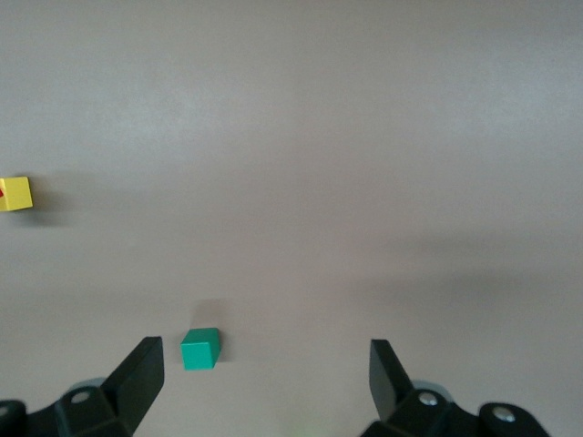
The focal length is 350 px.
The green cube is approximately 7 cm in width.
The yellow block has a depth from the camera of 55 cm.
